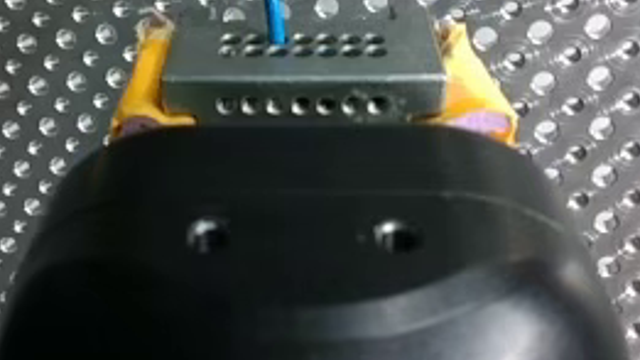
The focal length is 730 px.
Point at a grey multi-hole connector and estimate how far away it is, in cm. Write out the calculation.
Position in the image: (356, 72)
Edges: (162, 80), (441, 62)
Size in the image = √((441 - 162)² + (80 - 62)²) = 280 px
True size ≈ 4.3 cm
Depth = focal length × true size / size in the image = 730 × 4.3 / 280 = 11.2 cm
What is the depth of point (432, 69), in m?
0.112
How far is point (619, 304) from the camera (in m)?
0.307
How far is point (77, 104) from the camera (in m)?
0.340
